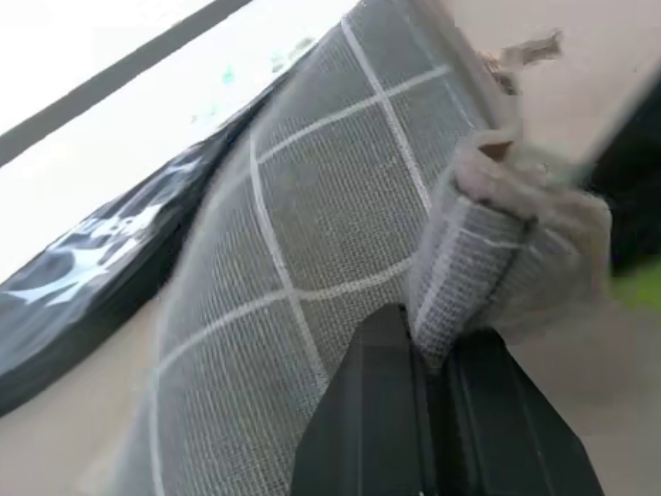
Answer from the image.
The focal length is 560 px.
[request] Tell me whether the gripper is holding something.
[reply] Yes, the gripper is holding something between its jaws.
[request] Tell me how far into the scene point (469, 152) sits, measured from the camera. Give it in inches. Round it. Just the number.
[reply] 3
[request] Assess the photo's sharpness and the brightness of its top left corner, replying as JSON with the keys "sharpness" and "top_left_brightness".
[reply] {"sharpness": "somewhat blurry", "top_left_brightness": "very bright, washed out"}
[request] Find the depth of point (203, 300). Give it in inches. Round it. Just the number.
[reply] 5
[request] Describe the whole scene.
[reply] Dark gripper jaws pinch a bunched part of a grey fabric item patterned with white crossing lines. Behind it is a pale beige surface, with a shiny, dark-edged object on the left and a bright white area at the top left. Blurry black and green shapes are visible at the right edge.
[request] Could you estimate how much farther point (169, 107) is from the camera than point (353, 267)? Give it in inches. Round it. Just the number.
[reply] 32
[request] Find the distance between the grey plaid fabric pouch at (279, 321) and the camera. Give it in inches. Round it. Just the number.
[reply] 4
